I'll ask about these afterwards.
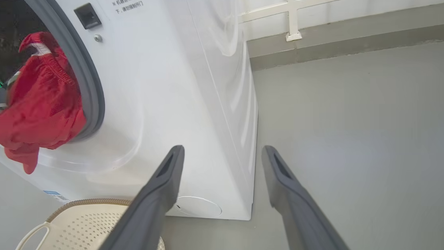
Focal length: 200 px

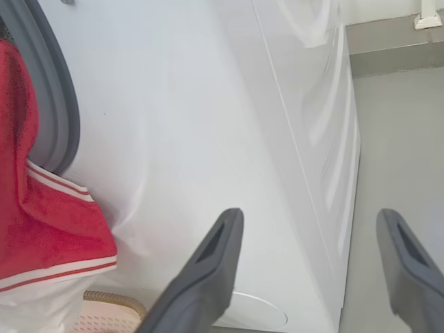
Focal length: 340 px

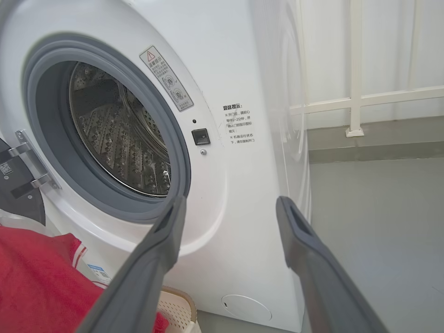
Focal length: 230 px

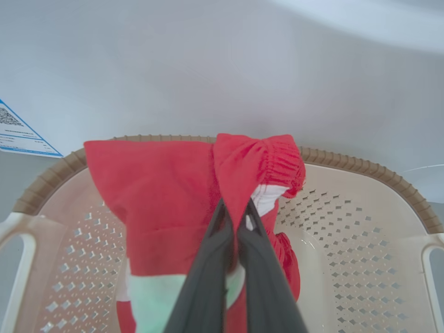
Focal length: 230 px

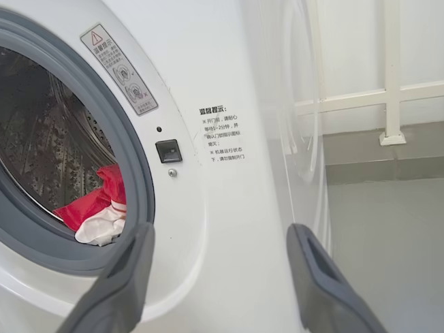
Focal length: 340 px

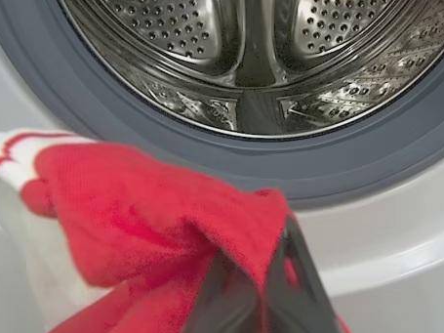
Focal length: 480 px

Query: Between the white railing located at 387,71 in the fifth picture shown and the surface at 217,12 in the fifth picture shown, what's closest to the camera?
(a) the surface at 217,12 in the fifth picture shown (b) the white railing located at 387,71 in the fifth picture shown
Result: a
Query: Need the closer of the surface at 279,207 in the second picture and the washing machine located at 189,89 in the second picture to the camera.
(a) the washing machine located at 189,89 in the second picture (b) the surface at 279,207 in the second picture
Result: a
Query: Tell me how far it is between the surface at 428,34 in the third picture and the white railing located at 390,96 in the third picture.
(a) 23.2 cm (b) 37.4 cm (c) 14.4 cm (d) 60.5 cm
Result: a
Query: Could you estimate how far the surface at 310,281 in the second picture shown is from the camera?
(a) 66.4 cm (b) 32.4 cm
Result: b
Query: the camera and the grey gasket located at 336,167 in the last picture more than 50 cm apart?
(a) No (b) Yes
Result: a
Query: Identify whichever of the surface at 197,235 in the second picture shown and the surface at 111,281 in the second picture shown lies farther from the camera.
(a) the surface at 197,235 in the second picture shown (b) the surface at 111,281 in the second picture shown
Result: b
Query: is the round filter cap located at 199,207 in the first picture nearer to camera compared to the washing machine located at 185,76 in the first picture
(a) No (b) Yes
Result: a
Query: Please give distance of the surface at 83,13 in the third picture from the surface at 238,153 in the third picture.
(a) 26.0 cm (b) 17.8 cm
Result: a
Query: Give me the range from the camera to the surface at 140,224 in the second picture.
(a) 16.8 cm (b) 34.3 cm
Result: b
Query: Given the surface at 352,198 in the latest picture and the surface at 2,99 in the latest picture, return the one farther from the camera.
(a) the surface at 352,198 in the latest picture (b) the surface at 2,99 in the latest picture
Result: a
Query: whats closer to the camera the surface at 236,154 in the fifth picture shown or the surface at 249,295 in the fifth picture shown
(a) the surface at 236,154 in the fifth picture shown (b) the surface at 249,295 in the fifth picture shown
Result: a
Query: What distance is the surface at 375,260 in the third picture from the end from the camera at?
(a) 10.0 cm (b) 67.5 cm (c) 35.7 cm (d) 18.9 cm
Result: d
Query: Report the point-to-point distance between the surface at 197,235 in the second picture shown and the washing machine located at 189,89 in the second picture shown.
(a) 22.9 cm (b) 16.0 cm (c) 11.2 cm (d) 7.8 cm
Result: b
